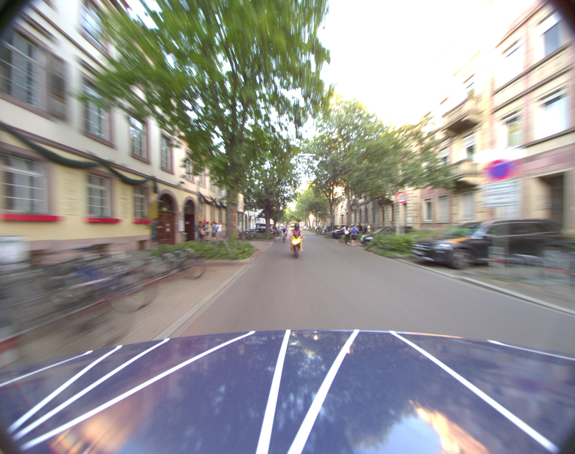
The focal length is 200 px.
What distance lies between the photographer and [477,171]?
11792 millimetres

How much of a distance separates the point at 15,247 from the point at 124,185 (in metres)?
4.97

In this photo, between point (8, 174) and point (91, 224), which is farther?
point (91, 224)

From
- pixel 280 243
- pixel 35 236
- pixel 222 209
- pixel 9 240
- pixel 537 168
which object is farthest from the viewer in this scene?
pixel 222 209

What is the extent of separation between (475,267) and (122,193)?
50.1ft

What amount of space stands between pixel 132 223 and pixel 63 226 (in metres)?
3.14

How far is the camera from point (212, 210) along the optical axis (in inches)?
871

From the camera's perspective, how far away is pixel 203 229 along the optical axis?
53.5ft

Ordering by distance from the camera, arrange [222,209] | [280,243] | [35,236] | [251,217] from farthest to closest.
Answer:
[251,217]
[222,209]
[280,243]
[35,236]

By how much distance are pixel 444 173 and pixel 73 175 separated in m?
15.4

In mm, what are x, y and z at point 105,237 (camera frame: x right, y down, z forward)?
(-8336, 381, 9187)

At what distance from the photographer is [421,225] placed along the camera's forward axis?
57.8 feet

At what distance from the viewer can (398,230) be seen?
11004 millimetres

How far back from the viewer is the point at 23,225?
6.21 meters

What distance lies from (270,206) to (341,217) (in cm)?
2870

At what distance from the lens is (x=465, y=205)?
513 inches

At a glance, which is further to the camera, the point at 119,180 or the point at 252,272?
the point at 119,180

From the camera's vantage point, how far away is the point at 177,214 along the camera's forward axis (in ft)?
49.1

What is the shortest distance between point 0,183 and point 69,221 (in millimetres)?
2111

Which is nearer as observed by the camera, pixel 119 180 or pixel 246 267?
pixel 246 267

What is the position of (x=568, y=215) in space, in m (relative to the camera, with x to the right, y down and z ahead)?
(11.41, -0.56, 8.22)

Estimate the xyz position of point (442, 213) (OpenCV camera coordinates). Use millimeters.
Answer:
(11680, -1230, 15324)

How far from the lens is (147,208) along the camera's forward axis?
39.0 ft
